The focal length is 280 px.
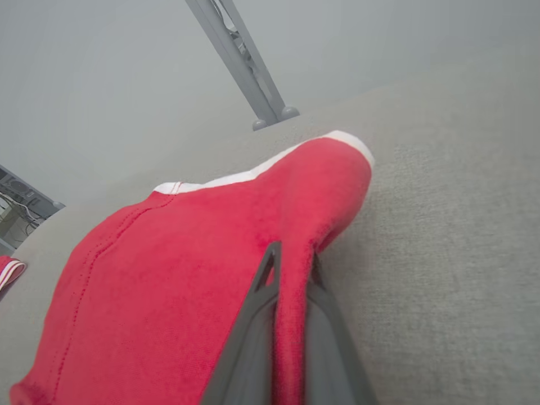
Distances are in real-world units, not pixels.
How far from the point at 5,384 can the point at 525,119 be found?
437mm

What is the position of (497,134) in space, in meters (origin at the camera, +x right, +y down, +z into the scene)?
(0.134, -0.041, 0.157)

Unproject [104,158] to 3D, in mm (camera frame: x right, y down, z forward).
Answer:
(-502, -133, 881)

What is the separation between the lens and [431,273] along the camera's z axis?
0.119 metres

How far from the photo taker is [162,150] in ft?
2.642

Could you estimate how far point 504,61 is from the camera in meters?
0.206

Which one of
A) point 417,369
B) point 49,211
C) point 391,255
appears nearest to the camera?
point 417,369

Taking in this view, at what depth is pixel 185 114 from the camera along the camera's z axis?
70.2 centimetres

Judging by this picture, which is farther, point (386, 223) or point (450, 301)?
point (386, 223)

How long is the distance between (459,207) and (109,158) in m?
0.952

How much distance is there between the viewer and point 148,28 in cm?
57.2

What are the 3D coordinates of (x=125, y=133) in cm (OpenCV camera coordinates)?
(-38.9, -18.7, 78.5)

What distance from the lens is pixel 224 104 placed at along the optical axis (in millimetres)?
661

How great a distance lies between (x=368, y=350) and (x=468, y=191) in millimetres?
97

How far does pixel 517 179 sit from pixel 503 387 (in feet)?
0.326

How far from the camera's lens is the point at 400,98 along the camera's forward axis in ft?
0.782

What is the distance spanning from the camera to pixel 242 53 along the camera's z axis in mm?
578

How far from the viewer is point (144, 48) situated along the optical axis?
603mm

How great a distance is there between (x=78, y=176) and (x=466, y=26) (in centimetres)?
112.2

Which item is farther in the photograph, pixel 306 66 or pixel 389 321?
pixel 306 66

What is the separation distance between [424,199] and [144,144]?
31.45 inches

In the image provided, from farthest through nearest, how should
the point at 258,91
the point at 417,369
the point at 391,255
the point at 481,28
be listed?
1. the point at 258,91
2. the point at 481,28
3. the point at 391,255
4. the point at 417,369

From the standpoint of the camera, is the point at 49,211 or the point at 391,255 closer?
the point at 391,255
